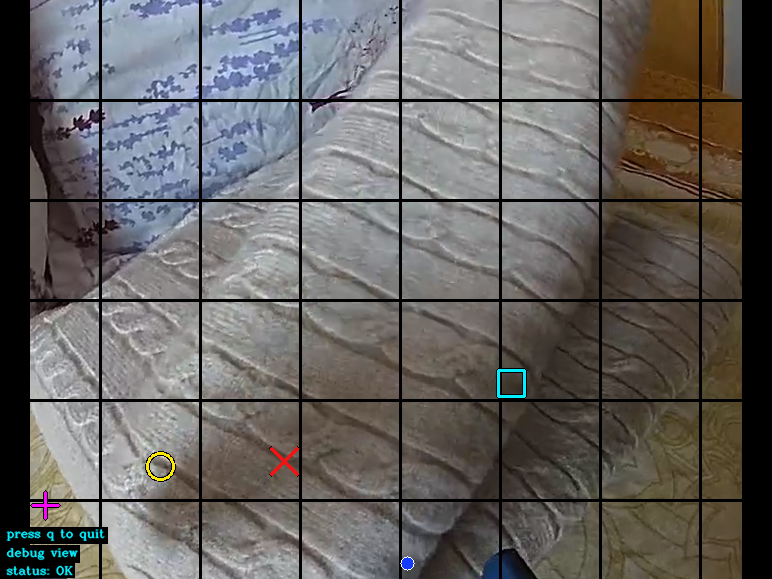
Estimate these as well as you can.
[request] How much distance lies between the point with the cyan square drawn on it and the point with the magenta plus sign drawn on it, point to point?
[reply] 179 millimeters
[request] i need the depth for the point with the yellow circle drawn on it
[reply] 125 millimeters
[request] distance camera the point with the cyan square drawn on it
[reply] 135 millimeters
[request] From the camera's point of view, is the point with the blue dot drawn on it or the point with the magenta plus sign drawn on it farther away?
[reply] the point with the magenta plus sign drawn on it
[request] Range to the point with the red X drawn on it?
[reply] 123 millimeters
